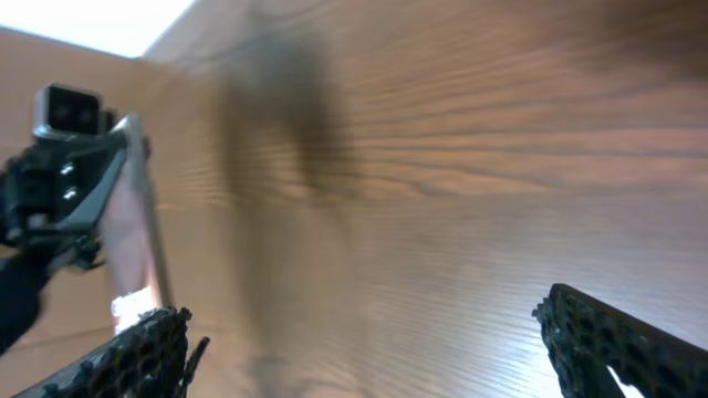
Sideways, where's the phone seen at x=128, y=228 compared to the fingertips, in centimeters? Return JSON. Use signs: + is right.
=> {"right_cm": -15.7}
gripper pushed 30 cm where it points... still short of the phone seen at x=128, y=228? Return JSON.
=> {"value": false}
